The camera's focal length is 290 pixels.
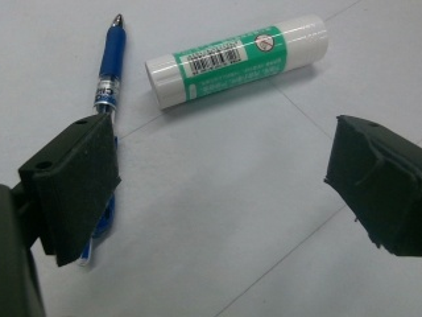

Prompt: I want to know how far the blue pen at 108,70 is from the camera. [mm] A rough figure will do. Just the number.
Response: 154

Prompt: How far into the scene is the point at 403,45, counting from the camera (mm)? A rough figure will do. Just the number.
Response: 178

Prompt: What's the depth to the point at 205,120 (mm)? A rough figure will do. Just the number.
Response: 153

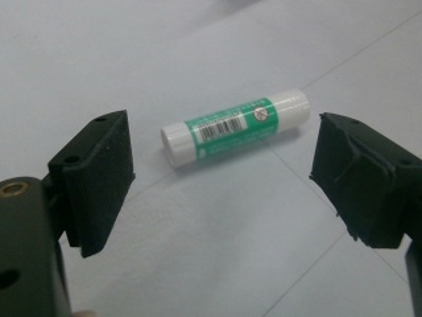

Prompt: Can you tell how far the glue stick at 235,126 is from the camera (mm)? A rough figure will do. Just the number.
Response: 173

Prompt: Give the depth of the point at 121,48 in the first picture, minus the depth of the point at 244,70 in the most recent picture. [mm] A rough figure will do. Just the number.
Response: -61

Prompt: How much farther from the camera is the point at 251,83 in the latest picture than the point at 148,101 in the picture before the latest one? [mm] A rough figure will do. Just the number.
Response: 64

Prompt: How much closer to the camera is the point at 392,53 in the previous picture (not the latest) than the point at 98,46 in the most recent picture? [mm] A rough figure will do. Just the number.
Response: 54

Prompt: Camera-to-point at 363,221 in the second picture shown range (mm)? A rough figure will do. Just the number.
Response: 87

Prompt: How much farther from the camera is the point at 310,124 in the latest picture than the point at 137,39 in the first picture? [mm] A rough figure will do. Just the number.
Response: 28

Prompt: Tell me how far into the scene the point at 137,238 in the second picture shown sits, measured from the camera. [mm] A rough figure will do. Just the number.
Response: 156

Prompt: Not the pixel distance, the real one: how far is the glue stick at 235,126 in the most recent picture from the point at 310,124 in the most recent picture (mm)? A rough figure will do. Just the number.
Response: 66

